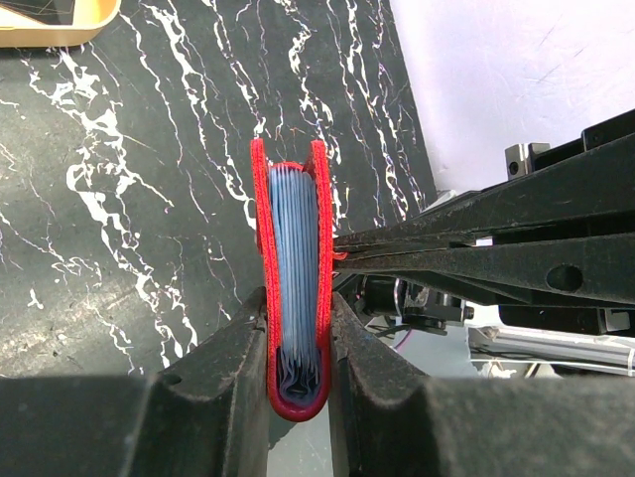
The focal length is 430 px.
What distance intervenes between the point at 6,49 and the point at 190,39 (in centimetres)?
15.8

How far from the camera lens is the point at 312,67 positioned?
0.530m

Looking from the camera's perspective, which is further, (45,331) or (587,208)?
(45,331)

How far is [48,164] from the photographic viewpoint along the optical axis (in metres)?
0.318

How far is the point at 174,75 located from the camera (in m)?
0.395

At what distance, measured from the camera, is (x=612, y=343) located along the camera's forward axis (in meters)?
0.694

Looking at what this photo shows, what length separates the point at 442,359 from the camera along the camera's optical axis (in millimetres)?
735

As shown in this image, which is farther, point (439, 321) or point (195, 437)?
point (439, 321)

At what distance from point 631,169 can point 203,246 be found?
0.355 m

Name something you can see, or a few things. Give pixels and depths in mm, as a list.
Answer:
- card holder (298, 248): 116 mm

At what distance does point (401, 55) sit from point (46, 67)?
1.695 feet

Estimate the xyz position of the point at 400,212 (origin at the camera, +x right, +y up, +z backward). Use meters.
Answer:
(0.126, 0.040, -0.659)

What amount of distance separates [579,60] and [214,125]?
48.2cm

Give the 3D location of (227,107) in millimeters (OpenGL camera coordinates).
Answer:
(-92, 133, -437)

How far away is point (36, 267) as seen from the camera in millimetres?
309

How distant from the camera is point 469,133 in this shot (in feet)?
2.279

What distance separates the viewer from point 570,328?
6.21 inches
